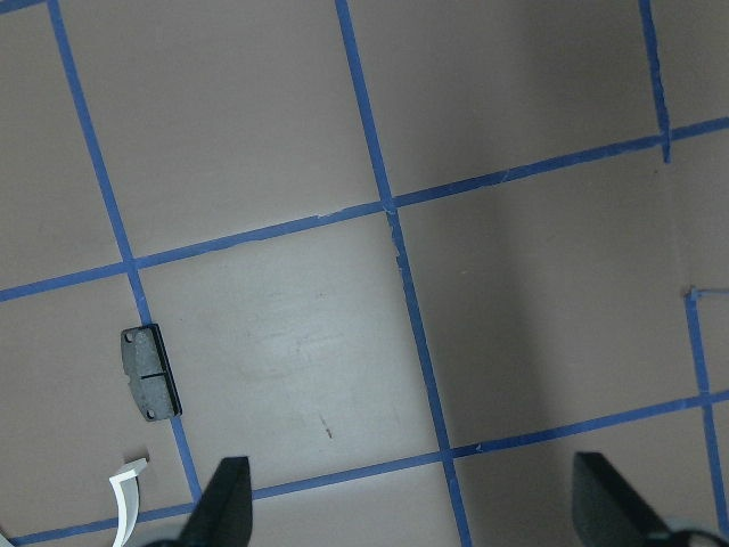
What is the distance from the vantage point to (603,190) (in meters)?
0.456

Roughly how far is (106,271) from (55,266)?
1.87 inches

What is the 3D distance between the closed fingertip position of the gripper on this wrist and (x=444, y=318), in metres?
0.322

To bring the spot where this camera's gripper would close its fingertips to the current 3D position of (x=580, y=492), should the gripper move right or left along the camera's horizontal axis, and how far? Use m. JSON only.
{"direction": "right", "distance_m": 0.044}

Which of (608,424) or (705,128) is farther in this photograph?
(608,424)

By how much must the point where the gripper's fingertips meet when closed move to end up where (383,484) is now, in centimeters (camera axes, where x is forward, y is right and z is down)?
(34.0, 0.2, 14.1)

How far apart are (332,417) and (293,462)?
0.190ft

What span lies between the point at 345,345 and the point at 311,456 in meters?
0.112

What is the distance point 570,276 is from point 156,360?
37.8cm

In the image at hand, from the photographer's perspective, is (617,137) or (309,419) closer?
(617,137)

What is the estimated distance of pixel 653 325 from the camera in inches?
18.55

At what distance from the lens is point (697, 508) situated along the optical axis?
494 millimetres

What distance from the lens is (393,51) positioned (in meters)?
0.446

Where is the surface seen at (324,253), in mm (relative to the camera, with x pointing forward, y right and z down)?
(471, -39, -20)

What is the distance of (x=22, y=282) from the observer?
482 mm

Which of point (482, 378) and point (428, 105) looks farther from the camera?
point (482, 378)

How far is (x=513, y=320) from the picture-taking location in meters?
0.475

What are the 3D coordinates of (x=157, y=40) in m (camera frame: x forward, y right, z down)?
(0.450, -0.179, -0.201)

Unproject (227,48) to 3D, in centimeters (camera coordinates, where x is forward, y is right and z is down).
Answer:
(44.9, -11.9, -19.3)

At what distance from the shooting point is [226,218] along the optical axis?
469mm

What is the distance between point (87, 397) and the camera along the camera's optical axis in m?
0.496

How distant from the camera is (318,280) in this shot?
47.5 centimetres

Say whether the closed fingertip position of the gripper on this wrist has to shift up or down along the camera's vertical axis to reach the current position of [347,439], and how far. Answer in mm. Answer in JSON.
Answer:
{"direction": "down", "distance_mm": 96}

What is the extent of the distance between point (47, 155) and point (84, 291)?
0.124 metres

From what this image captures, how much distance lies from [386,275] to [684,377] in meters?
0.285
